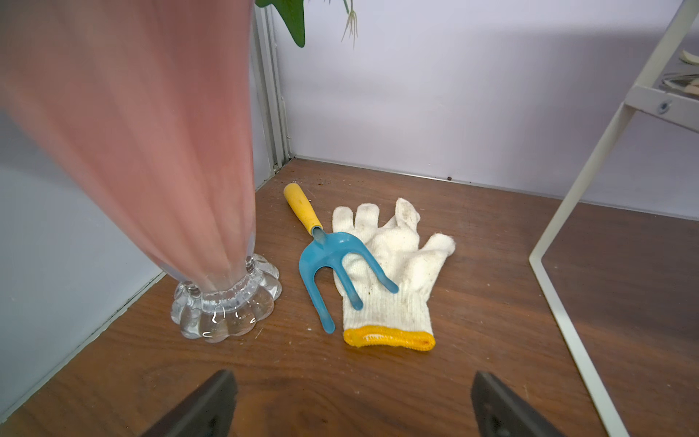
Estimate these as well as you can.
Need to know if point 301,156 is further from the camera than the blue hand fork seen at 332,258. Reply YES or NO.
YES
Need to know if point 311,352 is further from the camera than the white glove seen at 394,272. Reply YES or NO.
NO
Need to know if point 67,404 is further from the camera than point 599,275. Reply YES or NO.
NO
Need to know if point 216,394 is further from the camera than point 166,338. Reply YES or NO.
NO
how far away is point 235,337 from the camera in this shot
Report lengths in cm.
Its depth is about 20.5cm.
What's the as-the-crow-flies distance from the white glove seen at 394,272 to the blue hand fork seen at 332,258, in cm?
Around 6.5cm, point to point.
